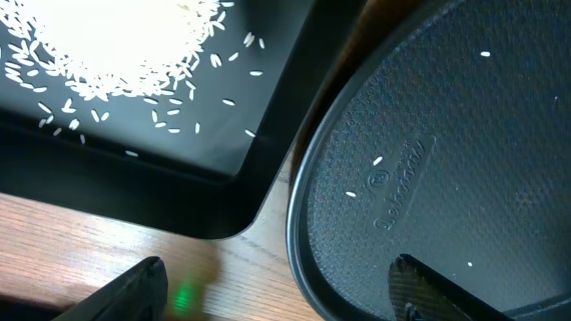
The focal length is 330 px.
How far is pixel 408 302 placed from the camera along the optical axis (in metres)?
0.087

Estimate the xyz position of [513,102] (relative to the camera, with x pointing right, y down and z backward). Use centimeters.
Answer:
(13.6, -3.5, -19.6)

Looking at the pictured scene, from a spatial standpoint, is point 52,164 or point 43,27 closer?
point 43,27

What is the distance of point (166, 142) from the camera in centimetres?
18.9

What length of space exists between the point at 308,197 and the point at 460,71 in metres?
0.117

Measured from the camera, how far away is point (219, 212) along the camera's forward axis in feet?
0.633

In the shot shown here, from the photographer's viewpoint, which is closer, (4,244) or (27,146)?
(27,146)

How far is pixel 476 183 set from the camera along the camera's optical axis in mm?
229

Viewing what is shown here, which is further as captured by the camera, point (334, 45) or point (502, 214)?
point (502, 214)

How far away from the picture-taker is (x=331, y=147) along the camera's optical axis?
19.9cm

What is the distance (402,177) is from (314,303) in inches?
4.93

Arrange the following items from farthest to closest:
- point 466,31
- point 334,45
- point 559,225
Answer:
1. point 559,225
2. point 466,31
3. point 334,45

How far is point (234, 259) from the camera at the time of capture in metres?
0.254

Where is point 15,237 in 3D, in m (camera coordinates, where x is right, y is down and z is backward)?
(-0.189, 0.054, -0.222)

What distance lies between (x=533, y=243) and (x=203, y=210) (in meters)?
0.268

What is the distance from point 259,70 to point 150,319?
0.412 feet

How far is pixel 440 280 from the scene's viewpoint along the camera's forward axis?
7.5cm

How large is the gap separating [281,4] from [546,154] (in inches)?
7.96

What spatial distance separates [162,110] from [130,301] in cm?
12.4

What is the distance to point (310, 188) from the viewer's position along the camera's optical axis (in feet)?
0.703

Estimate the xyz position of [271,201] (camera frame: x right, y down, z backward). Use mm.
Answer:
(-10, 28, -224)

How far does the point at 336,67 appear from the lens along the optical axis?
0.579 feet

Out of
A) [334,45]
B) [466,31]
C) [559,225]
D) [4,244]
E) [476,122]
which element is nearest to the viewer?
[334,45]
